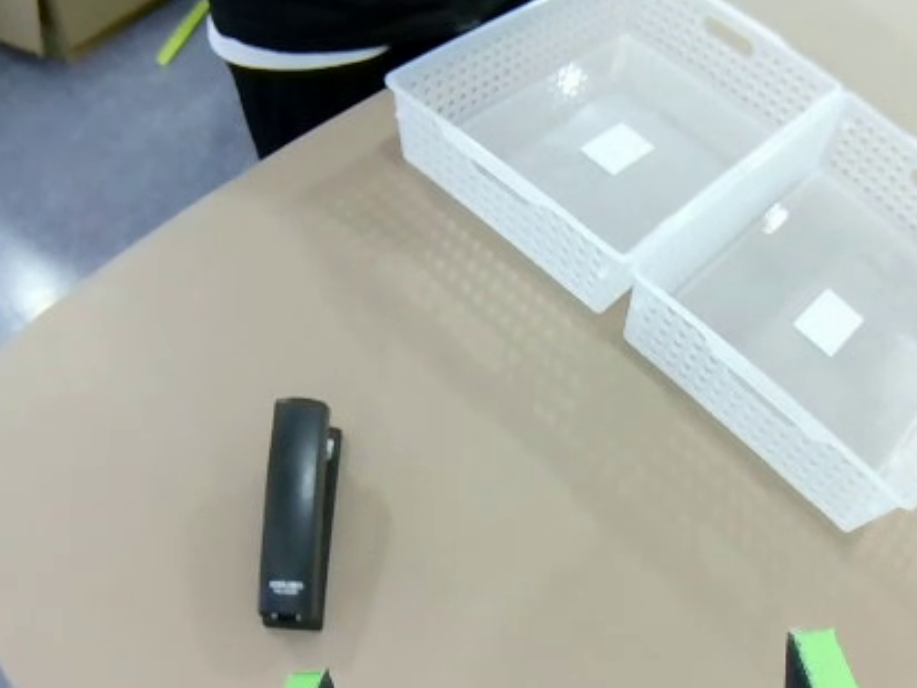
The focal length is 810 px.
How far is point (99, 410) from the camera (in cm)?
46.0
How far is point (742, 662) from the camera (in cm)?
43.6
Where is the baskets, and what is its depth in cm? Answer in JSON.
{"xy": [622, 121], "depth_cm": 61.1}
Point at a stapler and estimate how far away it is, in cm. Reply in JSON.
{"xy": [299, 513], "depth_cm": 39.8}
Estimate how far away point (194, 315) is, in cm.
49.6
